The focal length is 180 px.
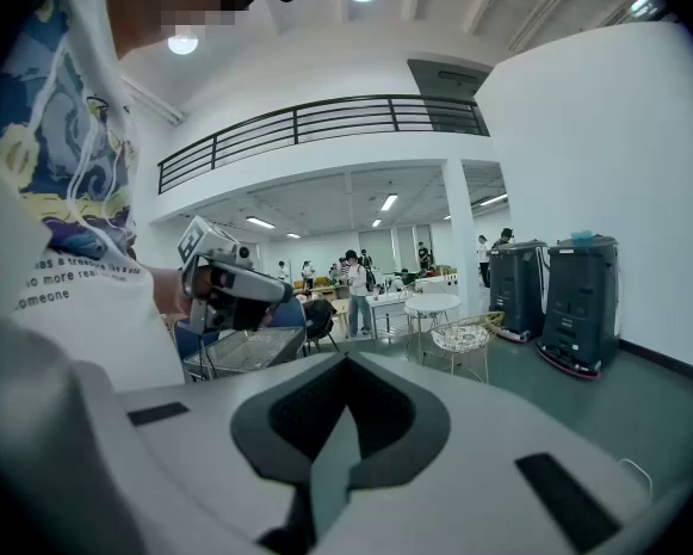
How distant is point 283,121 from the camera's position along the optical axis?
2358mm

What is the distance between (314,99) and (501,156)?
3221 millimetres

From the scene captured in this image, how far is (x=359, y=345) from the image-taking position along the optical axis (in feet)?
7.72

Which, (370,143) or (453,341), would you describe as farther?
(370,143)

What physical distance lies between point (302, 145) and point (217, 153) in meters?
1.82

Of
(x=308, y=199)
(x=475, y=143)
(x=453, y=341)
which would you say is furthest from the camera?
(x=308, y=199)

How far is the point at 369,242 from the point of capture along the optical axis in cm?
603.4

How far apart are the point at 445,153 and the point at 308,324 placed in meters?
2.96

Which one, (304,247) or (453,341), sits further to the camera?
(304,247)

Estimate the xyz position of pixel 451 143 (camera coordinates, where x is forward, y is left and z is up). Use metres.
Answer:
(2.015, -1.538, 1.944)

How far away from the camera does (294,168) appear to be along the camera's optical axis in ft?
7.63

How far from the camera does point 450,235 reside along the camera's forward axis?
553.4 cm

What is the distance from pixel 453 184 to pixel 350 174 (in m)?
1.63

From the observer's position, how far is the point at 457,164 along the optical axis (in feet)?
6.74

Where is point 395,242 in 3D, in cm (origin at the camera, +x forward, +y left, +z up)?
(587.9, -165.0, 116.2)

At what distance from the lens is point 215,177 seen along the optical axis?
2468 mm

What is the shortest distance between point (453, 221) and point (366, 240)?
3825 mm

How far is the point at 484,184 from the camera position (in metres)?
3.67

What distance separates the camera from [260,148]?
2.49 meters

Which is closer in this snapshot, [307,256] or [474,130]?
[474,130]

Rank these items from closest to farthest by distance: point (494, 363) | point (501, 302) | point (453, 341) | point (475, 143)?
point (453, 341) → point (494, 363) → point (501, 302) → point (475, 143)

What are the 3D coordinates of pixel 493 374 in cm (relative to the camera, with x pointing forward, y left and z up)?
(121.9, -127.1, -86.8)

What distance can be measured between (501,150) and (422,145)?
130.1 centimetres
